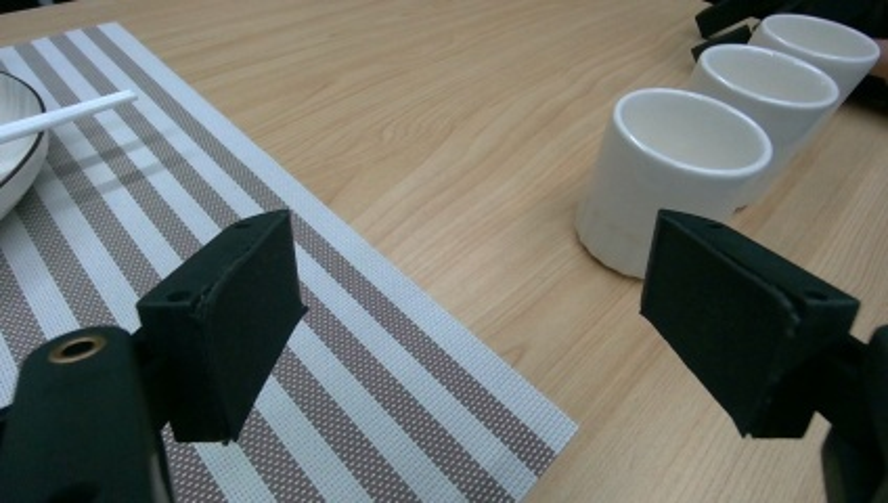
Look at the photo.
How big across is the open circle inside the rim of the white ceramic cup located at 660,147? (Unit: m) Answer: 0.059
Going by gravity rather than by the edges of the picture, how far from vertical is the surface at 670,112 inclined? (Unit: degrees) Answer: 12
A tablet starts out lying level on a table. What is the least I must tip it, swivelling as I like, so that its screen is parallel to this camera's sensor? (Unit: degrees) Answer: 42
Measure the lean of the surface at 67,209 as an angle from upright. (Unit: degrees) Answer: 90
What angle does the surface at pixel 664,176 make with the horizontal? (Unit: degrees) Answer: 89
